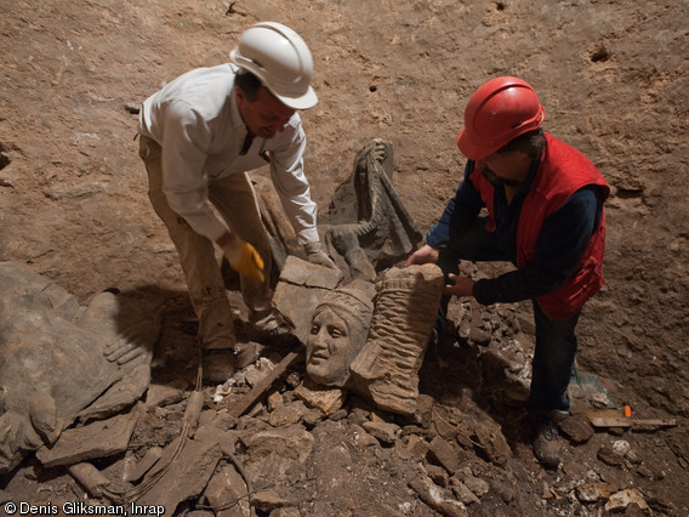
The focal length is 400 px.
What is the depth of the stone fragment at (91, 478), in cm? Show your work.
Edge pixels: (71, 465), (105, 497)
True size ~ 23.0 cm
Apparent size = sqrt((105 - 71)**2 + (497 - 465)**2) = 47 px
Depth = focal length * true size / apparent size = 400 * 23.0 / 47 = 195.7 cm
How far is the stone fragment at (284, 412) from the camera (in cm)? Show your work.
Edge pixels: (267, 420), (307, 408)
True size ~ 25.4 cm
Apparent size = sqrt((307 - 267)**2 + (420 - 408)**2) = 42 px
Depth = focal length * true size / apparent size = 400 * 25.4 / 42 = 241.9 cm
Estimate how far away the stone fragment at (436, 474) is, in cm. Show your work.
Edge pixels: (428, 465), (447, 485)
True size ~ 15.7 cm
Apparent size = sqrt((447 - 428)**2 + (485 - 465)**2) = 28 px
Depth = focal length * true size / apparent size = 400 * 15.7 / 28 = 224.3 cm
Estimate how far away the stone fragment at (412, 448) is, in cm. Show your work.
Edge pixels: (395, 446), (428, 446)
True size ~ 19.0 cm
Apparent size = 428 - 395 = 33 px
Depth = focal length * true size / apparent size = 400 * 19.0 / 33 = 230.3 cm
